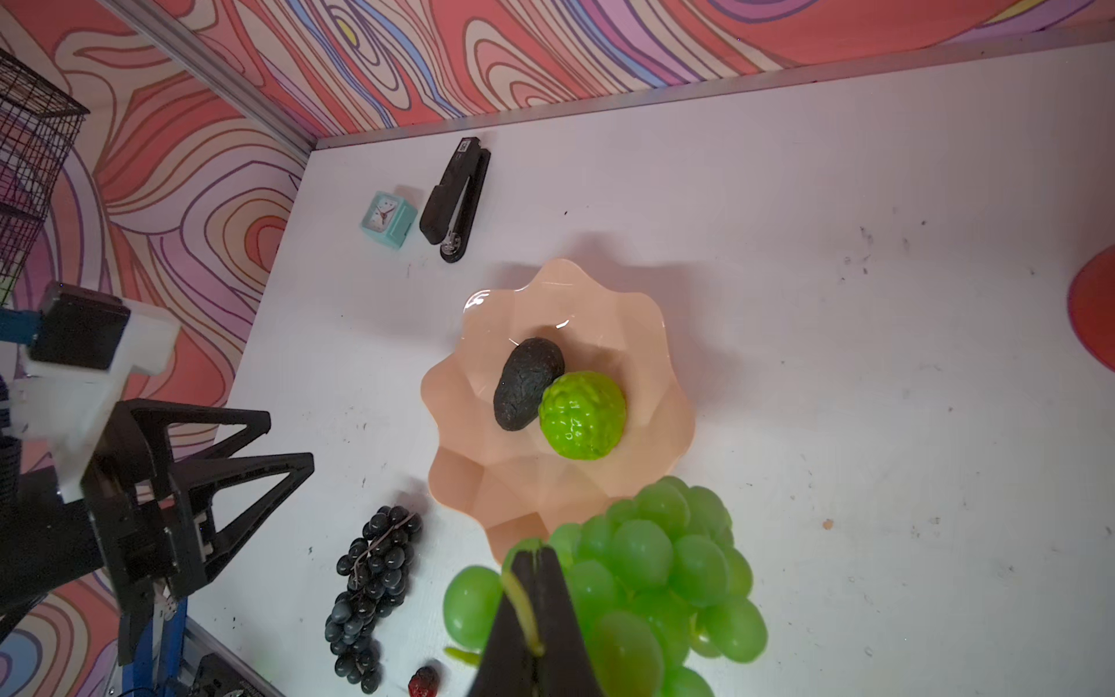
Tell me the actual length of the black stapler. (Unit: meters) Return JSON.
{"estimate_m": 0.14}

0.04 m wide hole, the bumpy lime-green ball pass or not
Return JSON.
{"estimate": false}

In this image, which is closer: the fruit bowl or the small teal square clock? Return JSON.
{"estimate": "fruit bowl"}

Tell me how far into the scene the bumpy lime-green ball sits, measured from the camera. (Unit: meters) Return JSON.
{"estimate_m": 0.31}

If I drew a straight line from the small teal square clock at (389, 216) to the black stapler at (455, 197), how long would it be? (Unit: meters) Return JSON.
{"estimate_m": 0.12}

